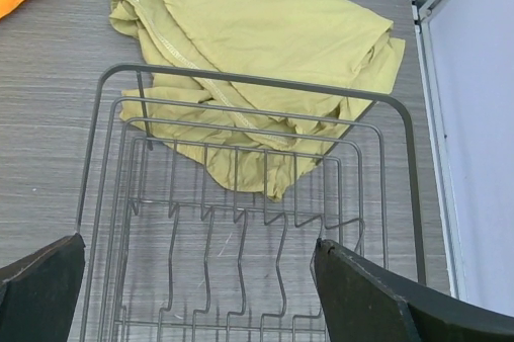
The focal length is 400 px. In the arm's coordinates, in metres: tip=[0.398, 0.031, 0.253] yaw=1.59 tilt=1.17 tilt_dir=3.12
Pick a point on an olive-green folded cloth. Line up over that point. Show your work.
Olive-green folded cloth: pixel (254, 51)
Where the gripper would land: (176, 294)
Error right in the image ≈ 0.071 m
Error up in the image ≈ 0.237 m
Image right, in the arm's axes = (cos(yaw), sin(yaw)) = (cos(1.59), sin(1.59)) = (-0.019, 1.000)
Image up, in the arm's axes = (-sin(yaw), cos(yaw)) = (-1.000, -0.019)
Move = error right × image right + error up × image up = 0.071 × (-0.019, 1.000) + 0.237 × (-1.000, -0.019) = (-0.238, 0.066) m
Target = tip + move = (0.398, 0.031) + (-0.238, 0.066) = (0.160, 0.097) m
Distance to move = √((-0.238)² + 0.066²) = 0.247 m
Lined up before moving (within 0.02 m)? 0.247 ≥ 0.02, so no
